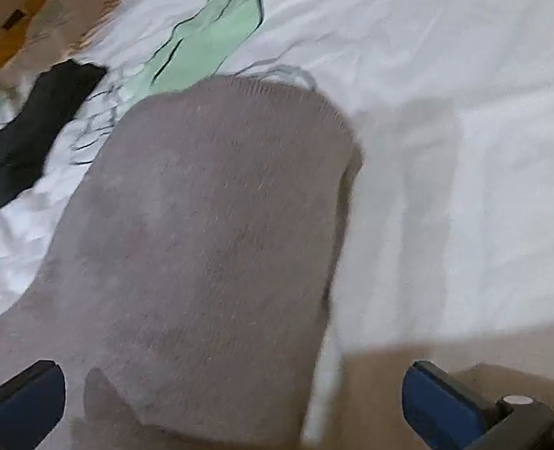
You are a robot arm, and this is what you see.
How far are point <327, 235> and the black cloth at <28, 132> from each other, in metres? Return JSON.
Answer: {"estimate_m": 0.568}
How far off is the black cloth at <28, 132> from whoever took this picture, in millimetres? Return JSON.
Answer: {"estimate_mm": 634}
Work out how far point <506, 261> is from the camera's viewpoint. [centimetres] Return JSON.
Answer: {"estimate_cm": 14.6}
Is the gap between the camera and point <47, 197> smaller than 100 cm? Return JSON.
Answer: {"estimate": true}
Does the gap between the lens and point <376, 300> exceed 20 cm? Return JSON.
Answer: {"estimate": false}
